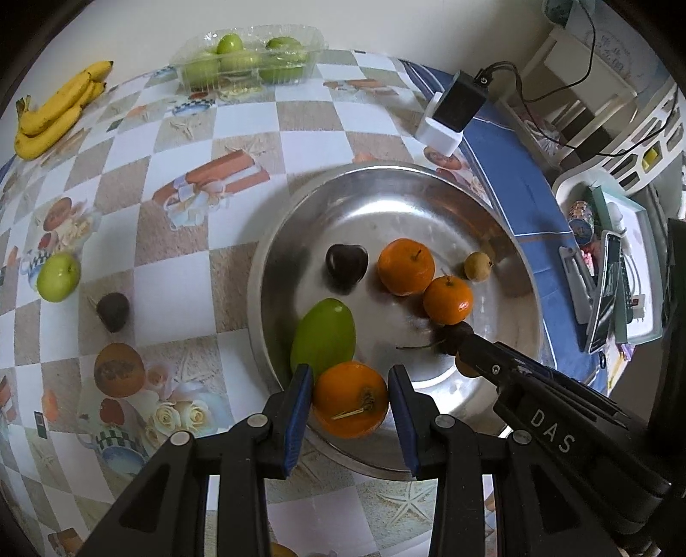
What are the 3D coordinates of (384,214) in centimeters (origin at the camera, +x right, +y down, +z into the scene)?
(3.0, -7.1, 20.5)

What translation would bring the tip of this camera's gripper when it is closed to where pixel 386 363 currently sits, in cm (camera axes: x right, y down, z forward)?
(2.7, 0.8, 4.7)

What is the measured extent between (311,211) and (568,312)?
0.322m

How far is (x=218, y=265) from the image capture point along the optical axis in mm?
167

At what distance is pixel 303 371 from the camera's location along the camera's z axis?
10.7cm

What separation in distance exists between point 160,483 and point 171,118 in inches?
12.46

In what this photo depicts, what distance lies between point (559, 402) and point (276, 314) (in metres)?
0.147

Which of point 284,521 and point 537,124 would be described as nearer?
point 284,521

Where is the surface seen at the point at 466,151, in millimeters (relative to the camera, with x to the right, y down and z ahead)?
(151, -191, 270)

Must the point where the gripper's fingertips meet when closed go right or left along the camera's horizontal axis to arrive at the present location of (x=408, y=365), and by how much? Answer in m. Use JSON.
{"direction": "right", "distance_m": 0.044}

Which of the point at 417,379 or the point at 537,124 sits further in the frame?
the point at 537,124

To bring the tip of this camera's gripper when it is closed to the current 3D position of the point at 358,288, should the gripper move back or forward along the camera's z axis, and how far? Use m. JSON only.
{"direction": "forward", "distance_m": 0.055}

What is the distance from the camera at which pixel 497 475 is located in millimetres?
59

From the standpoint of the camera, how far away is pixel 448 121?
0.222 m

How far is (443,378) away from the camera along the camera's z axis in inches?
7.25

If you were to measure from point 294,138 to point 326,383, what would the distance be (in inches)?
8.58

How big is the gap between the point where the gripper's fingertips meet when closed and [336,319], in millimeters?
32

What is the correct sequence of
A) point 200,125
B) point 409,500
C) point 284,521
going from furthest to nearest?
1. point 200,125
2. point 409,500
3. point 284,521

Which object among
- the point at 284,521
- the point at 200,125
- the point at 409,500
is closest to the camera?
the point at 284,521

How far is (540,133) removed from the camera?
34.7 cm

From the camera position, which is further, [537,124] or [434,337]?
[537,124]

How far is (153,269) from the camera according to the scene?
15.3 cm

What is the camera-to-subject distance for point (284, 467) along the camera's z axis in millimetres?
61

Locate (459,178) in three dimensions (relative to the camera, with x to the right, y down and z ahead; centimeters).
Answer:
(12.3, -13.5, 24.8)

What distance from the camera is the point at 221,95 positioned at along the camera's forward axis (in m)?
0.207

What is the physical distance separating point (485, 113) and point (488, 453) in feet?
1.669

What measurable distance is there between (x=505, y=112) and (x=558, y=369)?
1.678 feet
